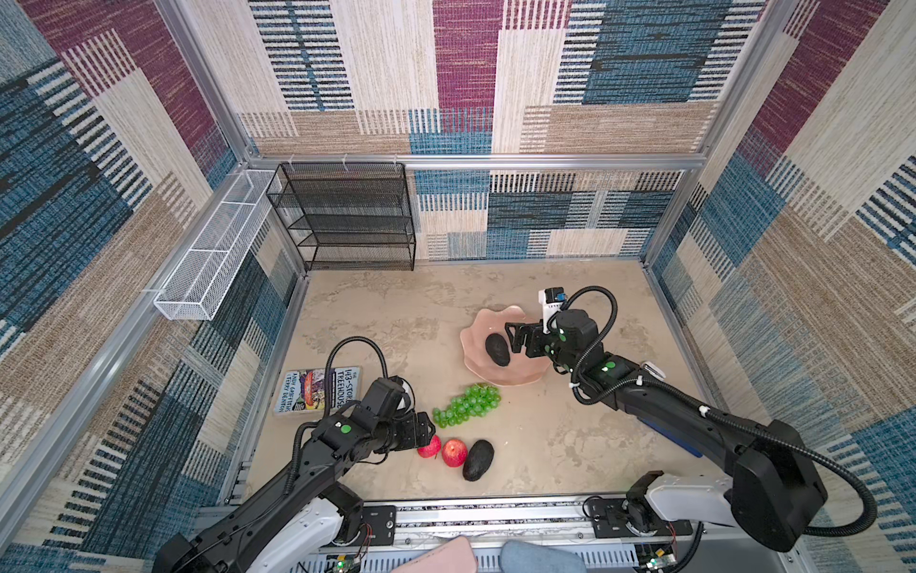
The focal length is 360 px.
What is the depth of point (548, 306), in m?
0.741
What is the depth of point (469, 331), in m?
0.990
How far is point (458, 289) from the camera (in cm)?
116.1
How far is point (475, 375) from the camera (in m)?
0.906
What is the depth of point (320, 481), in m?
0.521
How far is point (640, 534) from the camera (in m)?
0.728
